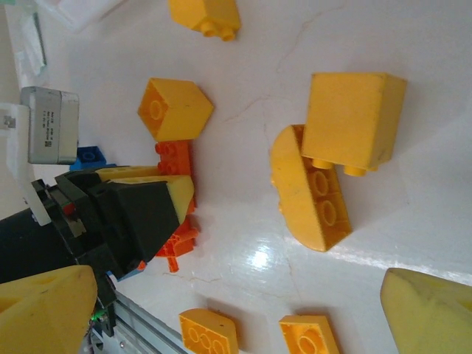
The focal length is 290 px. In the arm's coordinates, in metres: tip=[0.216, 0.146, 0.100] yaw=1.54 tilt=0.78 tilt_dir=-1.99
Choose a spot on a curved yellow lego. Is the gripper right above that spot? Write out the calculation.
Curved yellow lego: pixel (324, 188)
Going straight down, the gripper lands at: (329, 227)
Gap right in the image: about -0.009 m
Gap up in the image: about 0.017 m
Image right, in the arm's axes = (cos(yaw), sin(yaw)) = (cos(1.54), sin(1.54)) = (0.031, 1.000)
Image up, in the arm's axes = (-sin(yaw), cos(yaw)) = (-1.000, 0.031)
Move = gap right * image right + gap up * image up = -0.009 * (0.031, 1.000) + 0.017 * (-1.000, 0.031) = (-0.017, -0.008) m
New position = tip + move = (0.216, 0.146) + (-0.017, -0.008) = (0.199, 0.138) m
Distance to move = sqrt((-0.017)^2 + (-0.008)^2) = 0.019 m
Lined up (within 0.02 m)? 0.019 < 0.02, so yes
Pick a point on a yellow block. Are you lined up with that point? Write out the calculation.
Yellow block: pixel (354, 118)
Going straight down, the gripper lands at: (329, 227)
Gap right in the image: about 0.011 m
Gap up in the image: about 0.052 m
Image right, in the arm's axes = (cos(yaw), sin(yaw)) = (cos(1.54), sin(1.54)) = (0.031, 1.000)
Image up, in the arm's axes = (-sin(yaw), cos(yaw)) = (-1.000, 0.031)
Move = gap right * image right + gap up * image up = 0.011 * (0.031, 1.000) + 0.052 * (-1.000, 0.031) = (-0.052, 0.013) m
New position = tip + move = (0.216, 0.146) + (-0.052, 0.013) = (0.164, 0.159) m
Distance to move = sqrt((-0.052)^2 + 0.013^2) = 0.054 m
Lined up (within 0.02 m)? 0.054 >= 0.02, so no
